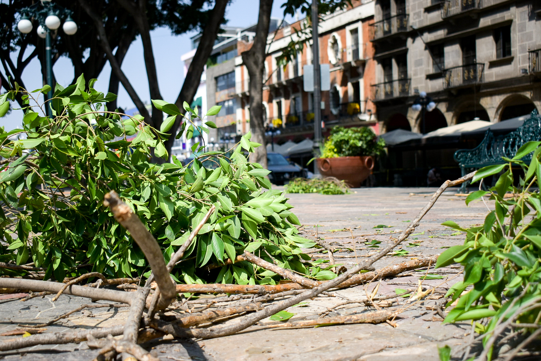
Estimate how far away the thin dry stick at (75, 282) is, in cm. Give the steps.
Edge pixels: (51, 299), (106, 279)
True size ≈ 24.5 cm
Apparent size = sqrt((106 - 51)^2 + (299 - 279)^2) = 59 px
Focal length ≈ 480 px
Depth = focal length * true size / apparent size = 480 * 24.5 / 59 = 199.3 cm
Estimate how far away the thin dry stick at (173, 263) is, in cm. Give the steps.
Edge pixels: (212, 205), (145, 322)
True size ≈ 41.7 cm
Apparent size = sqrt((212 - 145)^2 + (322 - 205)^2) = 135 px
Depth = focal length * true size / apparent size = 480 * 41.7 / 135 = 148.3 cm
